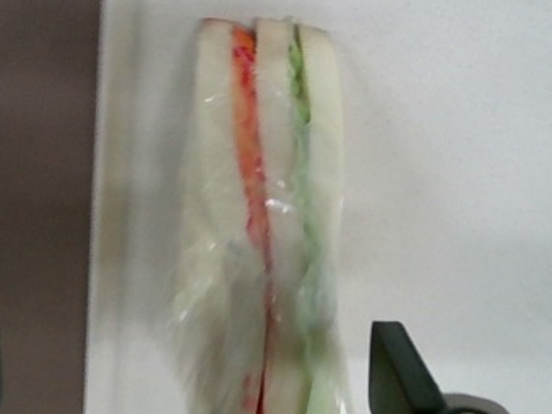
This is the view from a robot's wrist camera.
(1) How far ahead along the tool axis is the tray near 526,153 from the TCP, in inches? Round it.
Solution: 3 in.
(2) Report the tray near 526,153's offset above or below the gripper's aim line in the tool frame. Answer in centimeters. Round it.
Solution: Up: 3 cm.
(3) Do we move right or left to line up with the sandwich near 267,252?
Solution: Right.
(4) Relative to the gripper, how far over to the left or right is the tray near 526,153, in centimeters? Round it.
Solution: Right: 12 cm.
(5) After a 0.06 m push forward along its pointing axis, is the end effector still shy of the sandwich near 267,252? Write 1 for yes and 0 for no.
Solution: 0
